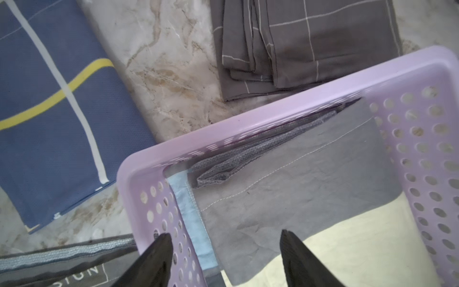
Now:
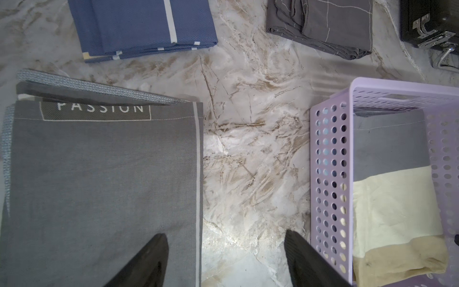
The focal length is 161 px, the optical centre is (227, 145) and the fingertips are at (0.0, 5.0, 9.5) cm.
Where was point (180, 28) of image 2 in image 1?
[108, 162]
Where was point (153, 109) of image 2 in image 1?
[107, 267]
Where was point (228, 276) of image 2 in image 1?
out of view
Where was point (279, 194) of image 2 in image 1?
out of view
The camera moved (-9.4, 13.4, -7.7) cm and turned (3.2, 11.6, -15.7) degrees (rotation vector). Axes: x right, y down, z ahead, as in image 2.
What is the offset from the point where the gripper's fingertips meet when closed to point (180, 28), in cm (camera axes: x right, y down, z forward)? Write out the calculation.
Match in image 1: (108, 162)
Lens distortion: small
Without the rotation = (108, 162) rotated by (-3.2, -11.6, 15.7) degrees = (46, 131)
Parallax in x = 46 − 180 = -134 px
Pixels from centre = 46 − 227 = -181 px
Depth = (focal length × move right − pixels from centre × move ahead) ÷ parallax = (161 × (-9.4) − (-181) × (-7.7)) ÷ (-134) = (-1513.4 − 1393.7) ÷ (-134) = -2907.1 ÷ (-134) = 21.7 cm
Right of the camera ≈ -6.4 cm
Down from the camera ≈ -14.8 cm
From the fingertips = (right, down, depth) − fingertips = (-6.4, -14.8, 21.7) − (0.0, 5.0, 9.5) = (-6.4, -19.8, 12.2) cm
Between the fingers? no
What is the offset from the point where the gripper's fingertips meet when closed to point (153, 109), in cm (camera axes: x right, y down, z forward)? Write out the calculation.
Match in image 1: (107, 267)
Lens distortion: small
Without the rotation = (107, 267) rotated by (-3.2, -11.6, 15.7) degrees = (-4, 260)
Parallax in x = -4 − 153 = -157 px
Pixels from centre = -4 − 227 = -231 px
Depth = (focal length × move right − pixels from centre × move ahead) ÷ parallax = (161 × (-9.4) − (-231) × (-7.7)) ÷ (-157) = (-1513.4 − 1778.7) ÷ (-157) = -3292.1 ÷ (-157) = 21.0 cm
Right of the camera ≈ -9.7 cm
Down from the camera ≈ -4.4 cm
From the fingertips = (right, down, depth) − fingertips = (-9.7, -4.4, 21.0) − (0.0, 5.0, 9.5) = (-9.7, -9.4, 11.5) cm
Between the fingers? no
